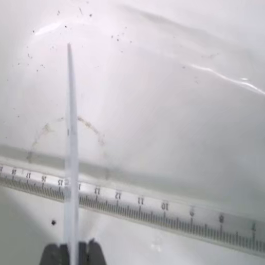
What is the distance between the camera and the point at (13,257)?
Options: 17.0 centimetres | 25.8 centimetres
17.0 centimetres
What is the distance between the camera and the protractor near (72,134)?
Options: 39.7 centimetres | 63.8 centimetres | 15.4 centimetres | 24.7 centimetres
15.4 centimetres
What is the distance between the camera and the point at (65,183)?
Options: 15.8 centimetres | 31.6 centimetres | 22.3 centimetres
15.8 centimetres
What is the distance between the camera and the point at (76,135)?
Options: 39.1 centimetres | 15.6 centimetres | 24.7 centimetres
15.6 centimetres
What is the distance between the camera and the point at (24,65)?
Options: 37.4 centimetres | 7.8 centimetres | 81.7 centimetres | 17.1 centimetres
17.1 centimetres
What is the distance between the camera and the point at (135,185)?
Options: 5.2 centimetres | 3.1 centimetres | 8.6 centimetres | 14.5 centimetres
14.5 centimetres
